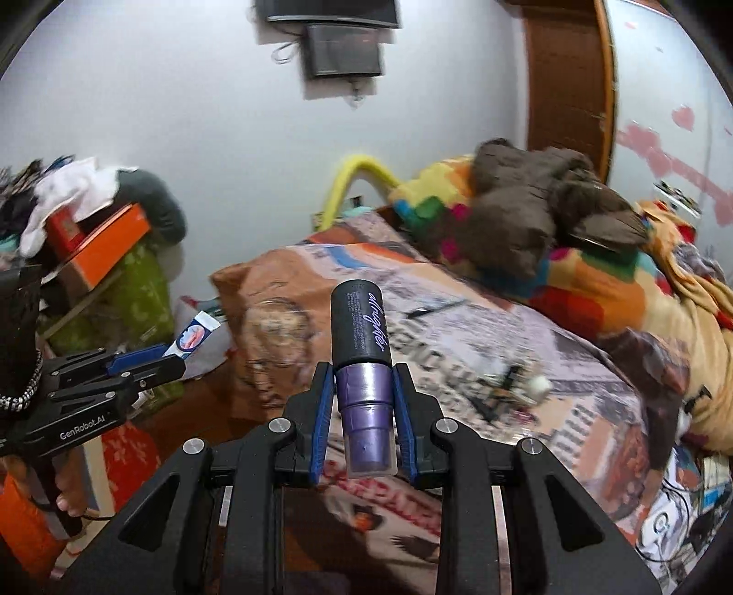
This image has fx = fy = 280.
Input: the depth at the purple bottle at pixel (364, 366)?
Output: 11cm.
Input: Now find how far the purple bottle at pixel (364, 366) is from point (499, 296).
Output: 48cm.
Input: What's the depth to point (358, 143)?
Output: 131cm.
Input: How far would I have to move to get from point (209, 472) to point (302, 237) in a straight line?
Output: 143cm.
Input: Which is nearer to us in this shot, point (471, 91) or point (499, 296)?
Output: Point (499, 296).
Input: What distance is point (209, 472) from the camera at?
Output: 6cm.
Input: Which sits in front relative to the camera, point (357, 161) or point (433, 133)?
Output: Point (357, 161).
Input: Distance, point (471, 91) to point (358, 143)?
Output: 113cm.
